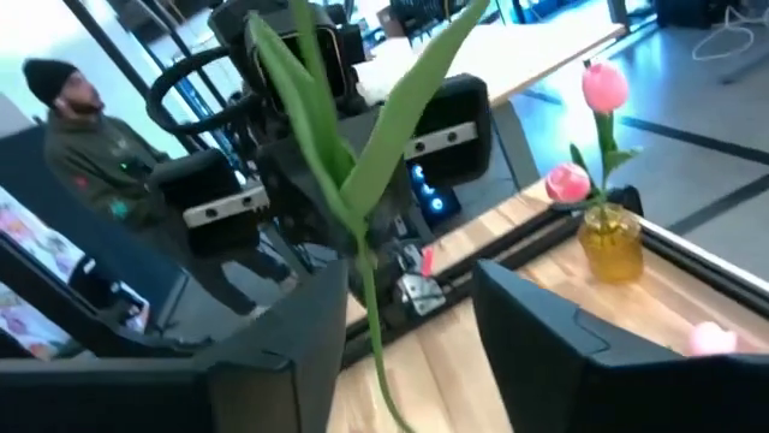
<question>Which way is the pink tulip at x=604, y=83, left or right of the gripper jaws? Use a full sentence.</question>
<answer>For alignment with the pink tulip at x=604, y=83, the direction of travel is right.</answer>
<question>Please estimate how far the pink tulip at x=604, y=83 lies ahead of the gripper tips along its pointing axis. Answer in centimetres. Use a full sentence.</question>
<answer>Looking down the gripper's axis, the fingertips are behind the pink tulip at x=604, y=83 by 24.0 cm.</answer>
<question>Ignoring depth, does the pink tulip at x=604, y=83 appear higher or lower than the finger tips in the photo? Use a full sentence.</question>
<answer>In the photo, the pink tulip at x=604, y=83 appears higher than the finger tips.</answer>
